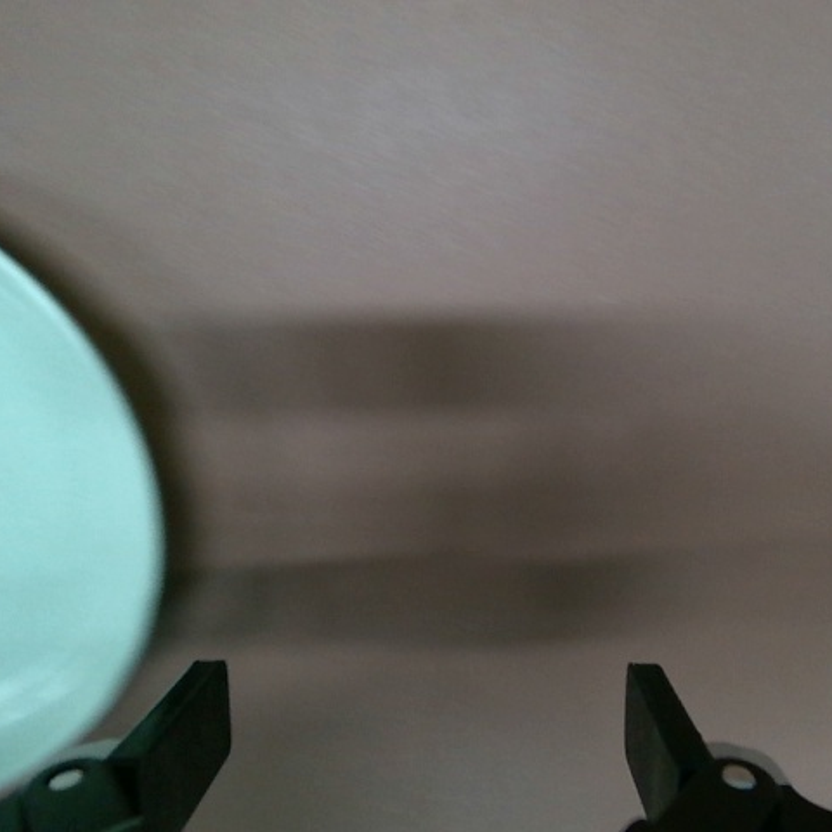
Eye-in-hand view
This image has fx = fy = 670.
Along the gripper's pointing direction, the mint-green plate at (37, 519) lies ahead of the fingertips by 4.2 centimetres.
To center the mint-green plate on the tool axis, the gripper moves 12.3 centimetres left and 2.9 centimetres up.
